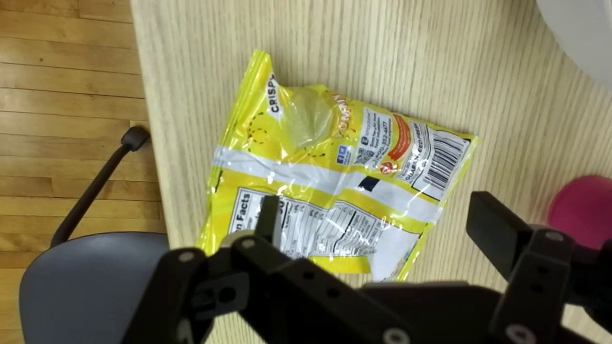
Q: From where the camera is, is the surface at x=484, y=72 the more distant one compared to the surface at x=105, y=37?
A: No
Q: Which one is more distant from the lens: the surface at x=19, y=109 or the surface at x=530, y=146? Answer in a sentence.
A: Out of the surface at x=19, y=109 and the surface at x=530, y=146, the one further from the camera is the surface at x=19, y=109.
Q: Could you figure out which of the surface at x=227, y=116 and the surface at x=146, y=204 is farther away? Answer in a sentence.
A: In terms of distance to the camera, between the surface at x=227, y=116 and the surface at x=146, y=204 the larger belongs to the surface at x=146, y=204.
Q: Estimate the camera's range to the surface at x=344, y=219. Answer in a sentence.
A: From the lens, the surface at x=344, y=219 is about 206 millimetres away.
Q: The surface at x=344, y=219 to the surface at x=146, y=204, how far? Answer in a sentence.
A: A straight line from the surface at x=344, y=219 to the surface at x=146, y=204 would be 924 millimetres long.
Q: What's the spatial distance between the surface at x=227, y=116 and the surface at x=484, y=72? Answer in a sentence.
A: A straight line from the surface at x=227, y=116 to the surface at x=484, y=72 would be 163 millimetres long.
